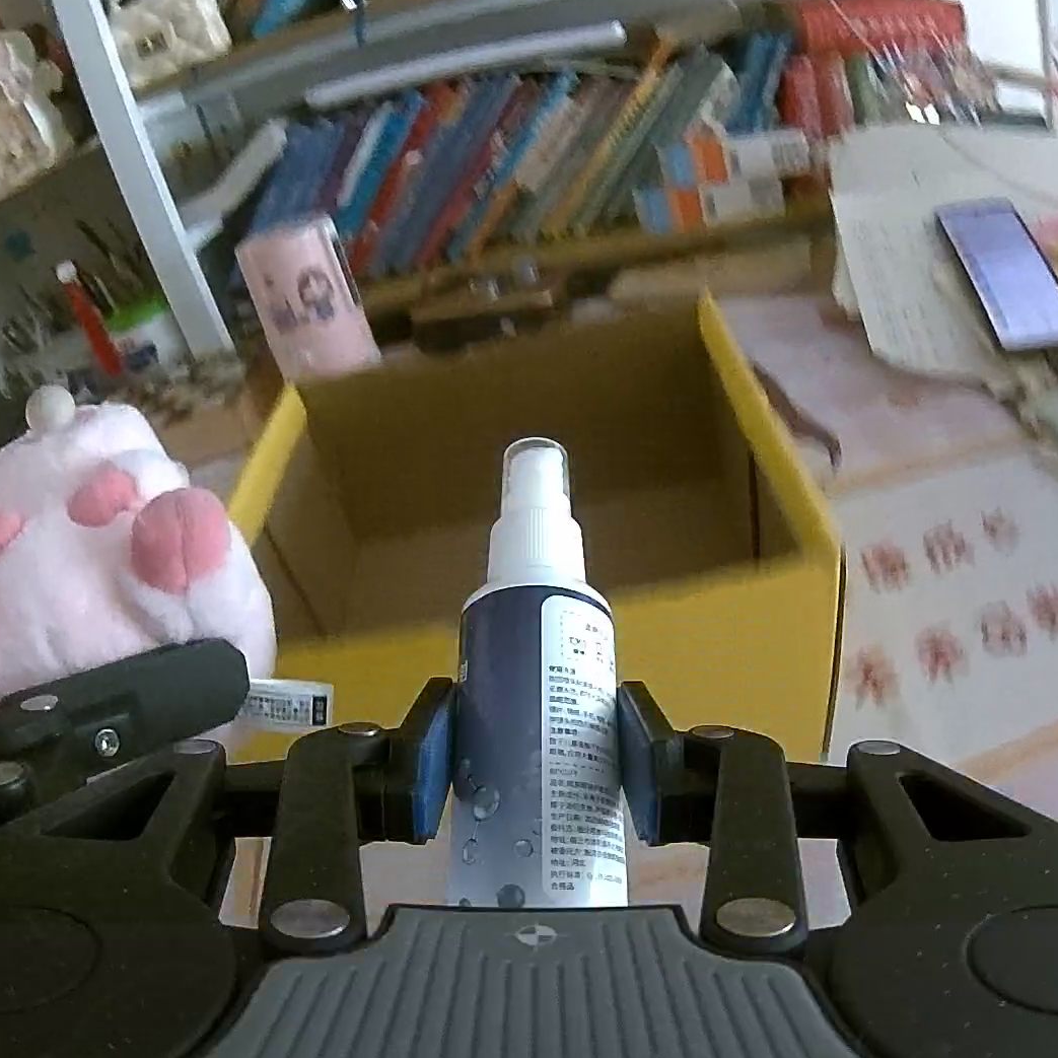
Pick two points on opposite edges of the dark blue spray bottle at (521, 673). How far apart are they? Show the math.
Real span ~ 2.7 cm
Endpoints: (461, 673), (617, 673)
Span in pixels = 617 - 461 = 156 px
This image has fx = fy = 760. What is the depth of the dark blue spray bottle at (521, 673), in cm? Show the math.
Distance from the camera = focal length * real span / span in pixels = 760 * 2.7 / 156 = 13.2 cm
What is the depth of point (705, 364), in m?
0.399
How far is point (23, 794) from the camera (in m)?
0.088
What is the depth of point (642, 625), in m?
0.227
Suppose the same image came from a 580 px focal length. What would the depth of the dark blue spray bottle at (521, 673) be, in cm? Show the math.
Distance from the camera = focal length * real span / span in pixels = 580 * 2.7 / 156 = 10.0 cm
